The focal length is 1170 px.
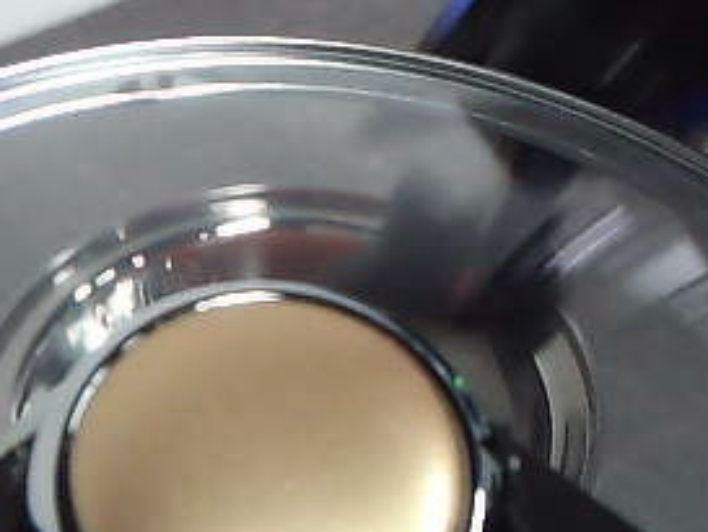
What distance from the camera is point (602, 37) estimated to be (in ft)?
0.917

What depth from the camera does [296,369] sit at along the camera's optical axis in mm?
104

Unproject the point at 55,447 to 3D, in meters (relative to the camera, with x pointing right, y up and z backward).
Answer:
(-0.026, -0.016, -0.102)

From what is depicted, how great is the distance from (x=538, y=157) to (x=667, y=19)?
0.094 meters

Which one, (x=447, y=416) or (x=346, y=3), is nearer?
(x=447, y=416)

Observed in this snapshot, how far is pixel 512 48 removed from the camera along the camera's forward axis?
0.282 meters

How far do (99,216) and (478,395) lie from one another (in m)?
0.067

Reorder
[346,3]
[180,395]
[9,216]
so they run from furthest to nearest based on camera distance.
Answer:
[346,3]
[9,216]
[180,395]

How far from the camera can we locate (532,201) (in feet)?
0.665

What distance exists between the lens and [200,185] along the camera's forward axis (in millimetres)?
195

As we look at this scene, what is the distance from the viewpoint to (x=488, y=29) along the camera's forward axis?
0.930 feet

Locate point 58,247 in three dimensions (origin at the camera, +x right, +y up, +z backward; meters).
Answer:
(-0.048, 0.003, -0.188)

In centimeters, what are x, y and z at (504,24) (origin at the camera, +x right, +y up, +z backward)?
(3.6, 5.8, -28.3)

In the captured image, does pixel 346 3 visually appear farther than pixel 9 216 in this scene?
Yes

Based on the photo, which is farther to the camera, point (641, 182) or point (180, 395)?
point (641, 182)

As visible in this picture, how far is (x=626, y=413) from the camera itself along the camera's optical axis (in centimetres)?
19.2

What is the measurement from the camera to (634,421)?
192 mm

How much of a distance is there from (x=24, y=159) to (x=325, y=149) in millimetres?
51

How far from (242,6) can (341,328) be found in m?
0.878

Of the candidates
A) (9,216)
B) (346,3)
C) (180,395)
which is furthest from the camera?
(346,3)

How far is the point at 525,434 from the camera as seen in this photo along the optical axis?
0.647 feet
